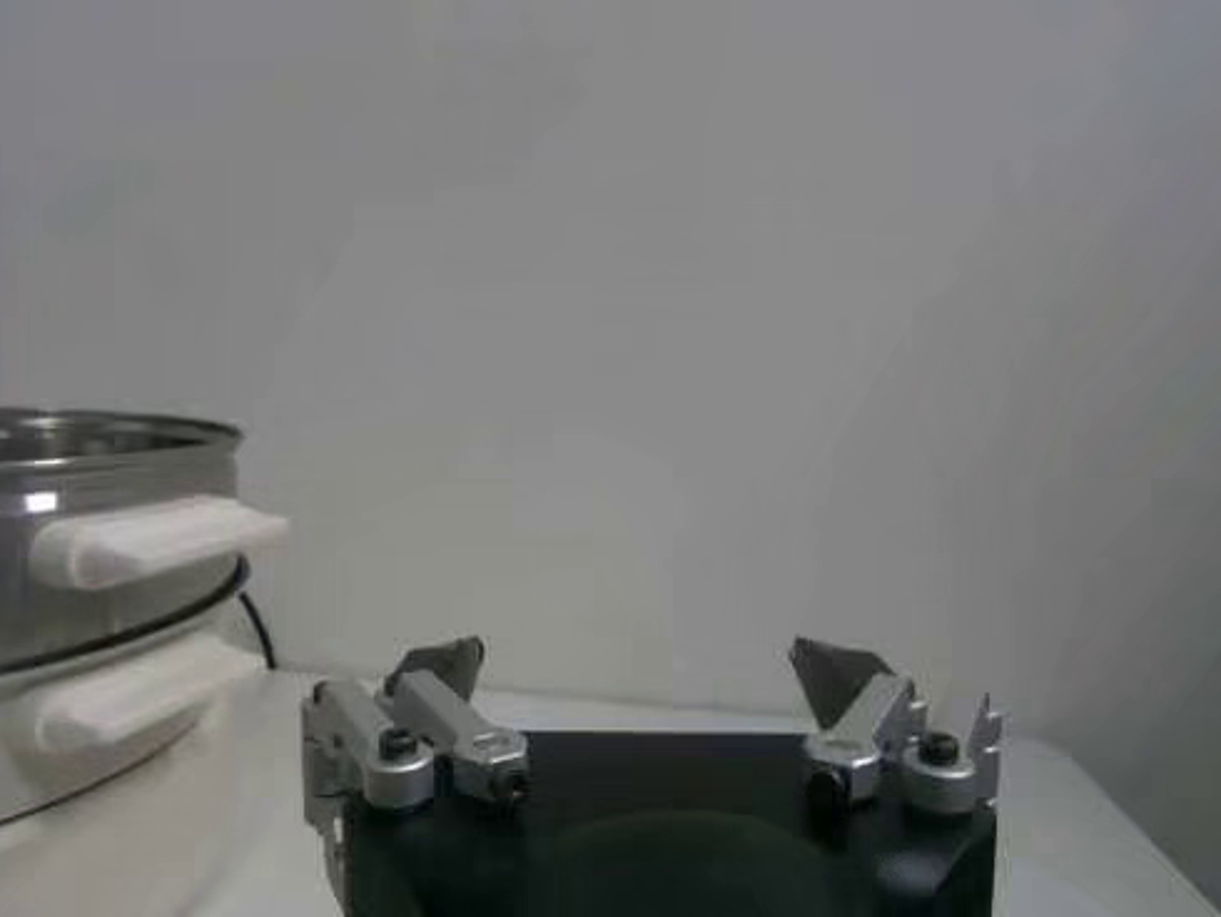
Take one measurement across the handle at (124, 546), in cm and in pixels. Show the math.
Real size ≈ 9.5 cm
Endpoints: (30, 562), (285, 520)
Size in the image = √((285 − 30)² + (562 − 520)²) = 258 px
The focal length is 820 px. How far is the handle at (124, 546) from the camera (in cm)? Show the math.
Distance = focal length × real size ÷ size in the image = 820 × 9.5 ÷ 258 = 30.2 cm
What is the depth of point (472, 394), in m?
0.63
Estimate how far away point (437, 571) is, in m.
0.65
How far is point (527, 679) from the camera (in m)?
0.65
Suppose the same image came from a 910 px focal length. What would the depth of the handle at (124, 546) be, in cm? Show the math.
Distance = focal length × real size ÷ size in the image = 910 × 9.5 ÷ 258 = 33.5 cm
